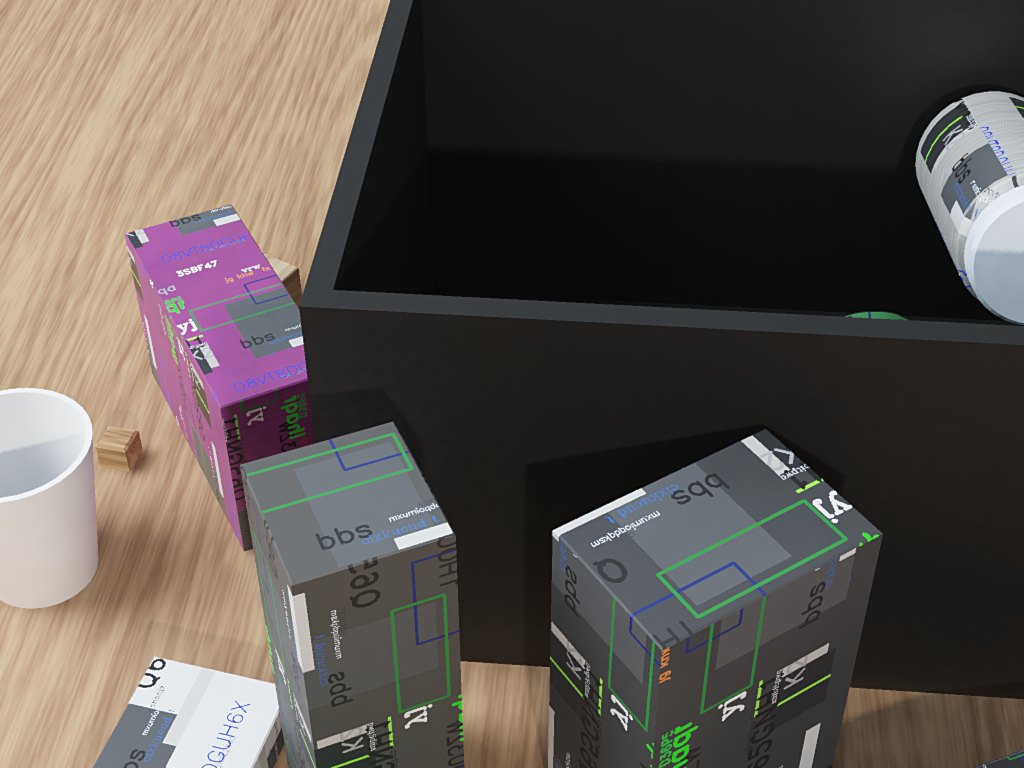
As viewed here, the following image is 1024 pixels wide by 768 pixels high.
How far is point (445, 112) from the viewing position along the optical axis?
3.032 feet

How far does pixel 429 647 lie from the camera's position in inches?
24.72

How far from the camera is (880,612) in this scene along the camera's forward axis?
74.5 centimetres

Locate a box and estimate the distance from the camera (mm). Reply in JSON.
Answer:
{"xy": [358, 603], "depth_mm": 595}

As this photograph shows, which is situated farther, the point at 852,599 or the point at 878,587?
the point at 878,587

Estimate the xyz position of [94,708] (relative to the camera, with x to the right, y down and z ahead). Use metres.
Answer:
(-0.201, 0.156, 0.774)

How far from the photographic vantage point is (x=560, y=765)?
0.714 meters

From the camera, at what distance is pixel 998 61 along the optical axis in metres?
0.872

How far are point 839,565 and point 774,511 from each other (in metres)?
0.033

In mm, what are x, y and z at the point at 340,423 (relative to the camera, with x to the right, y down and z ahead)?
(-74, 17, 695)

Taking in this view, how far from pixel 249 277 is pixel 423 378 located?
8.58 inches

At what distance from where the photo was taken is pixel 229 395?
0.787 metres

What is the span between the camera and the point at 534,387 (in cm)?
67.1

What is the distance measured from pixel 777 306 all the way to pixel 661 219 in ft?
0.318

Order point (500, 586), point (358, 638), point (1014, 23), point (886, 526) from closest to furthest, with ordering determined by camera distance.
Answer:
1. point (358, 638)
2. point (886, 526)
3. point (500, 586)
4. point (1014, 23)

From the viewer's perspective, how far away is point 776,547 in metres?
0.618

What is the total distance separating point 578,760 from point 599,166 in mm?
380

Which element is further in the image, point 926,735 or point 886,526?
point 926,735
